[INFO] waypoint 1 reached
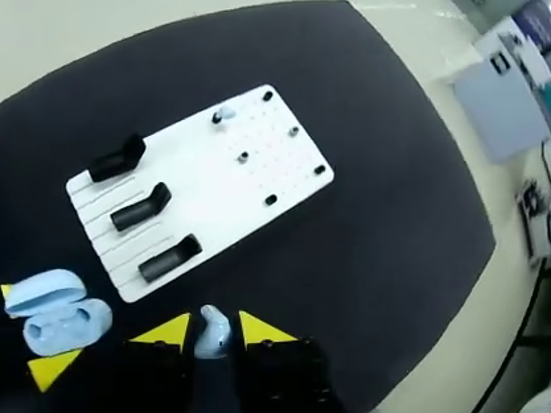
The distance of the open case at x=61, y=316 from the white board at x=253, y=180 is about 255 mm.
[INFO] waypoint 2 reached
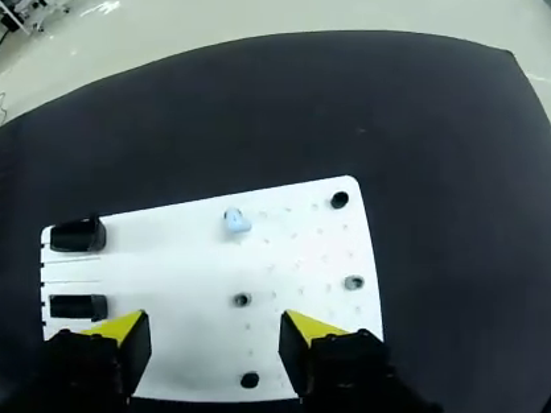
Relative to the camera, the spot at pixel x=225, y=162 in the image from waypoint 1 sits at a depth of 321 mm.
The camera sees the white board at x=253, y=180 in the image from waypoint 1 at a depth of 327 mm.
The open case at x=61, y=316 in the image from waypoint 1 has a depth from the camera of 99 mm.
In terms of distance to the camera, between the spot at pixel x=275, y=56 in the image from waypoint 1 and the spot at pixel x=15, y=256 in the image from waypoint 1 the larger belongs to the spot at pixel x=275, y=56 in the image from waypoint 1.
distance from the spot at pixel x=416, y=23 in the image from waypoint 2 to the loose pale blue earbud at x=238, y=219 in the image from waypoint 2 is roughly 1203 mm
